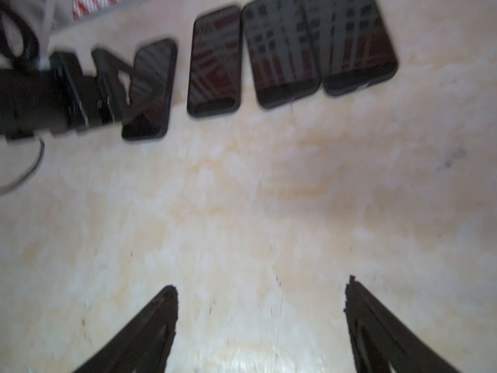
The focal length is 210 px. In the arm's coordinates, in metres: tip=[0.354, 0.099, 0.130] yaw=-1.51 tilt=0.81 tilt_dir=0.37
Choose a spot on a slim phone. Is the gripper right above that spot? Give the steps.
Slim phone: at (356, 57)
Going straight down, the gripper lands at: (297, 272)
Offset right in the image ~ 0.076 m
Offset up in the image ~ 0.201 m
Image right, in the arm's axes = (cos(yaw), sin(yaw)) = (cos(-1.51), sin(-1.51)) = (0.061, -0.998)
Image up, in the arm's axes = (-sin(yaw), cos(yaw)) = (0.998, 0.061)
Move = offset right * image right + offset up * image up = 0.076 * (0.061, -0.998) + 0.201 * (0.998, 0.061) = (0.205, -0.064) m
New position = tip + move = (0.354, 0.099) + (0.205, -0.064) = (0.559, 0.035) m
Distance to move = sqrt(0.205**2 + (-0.064)**2) = 0.215 m
Lined up (within 0.02 m)? 0.215 >= 0.02, so no
